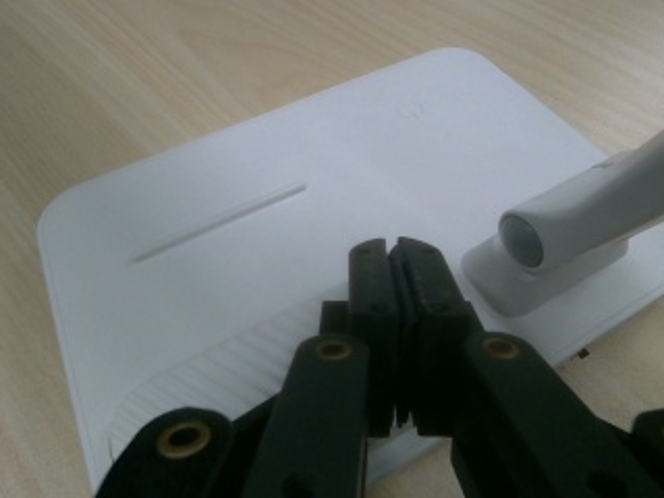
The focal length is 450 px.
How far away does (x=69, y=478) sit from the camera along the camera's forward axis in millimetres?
116

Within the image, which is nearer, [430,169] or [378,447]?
[378,447]

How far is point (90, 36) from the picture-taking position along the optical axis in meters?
0.211

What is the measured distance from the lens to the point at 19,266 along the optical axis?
148 mm

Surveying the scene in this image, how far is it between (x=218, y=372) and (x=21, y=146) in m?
0.131

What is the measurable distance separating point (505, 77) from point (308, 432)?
0.159m

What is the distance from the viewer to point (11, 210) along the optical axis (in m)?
0.160

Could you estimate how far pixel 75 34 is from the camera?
0.212 meters

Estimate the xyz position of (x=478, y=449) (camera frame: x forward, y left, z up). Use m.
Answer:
(0.065, -0.021, -0.029)

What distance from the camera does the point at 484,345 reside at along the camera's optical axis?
0.070 metres

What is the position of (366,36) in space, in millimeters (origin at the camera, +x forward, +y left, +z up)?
(206, -16, 98)

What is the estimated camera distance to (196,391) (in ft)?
0.360

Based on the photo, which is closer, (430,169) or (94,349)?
(94,349)

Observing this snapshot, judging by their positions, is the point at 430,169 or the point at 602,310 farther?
the point at 430,169

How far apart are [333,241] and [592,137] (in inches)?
4.52

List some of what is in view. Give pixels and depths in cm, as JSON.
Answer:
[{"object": "stem", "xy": [658, 177], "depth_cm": 6.4}]

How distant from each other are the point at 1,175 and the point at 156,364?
0.108m

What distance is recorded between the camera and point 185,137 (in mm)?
175
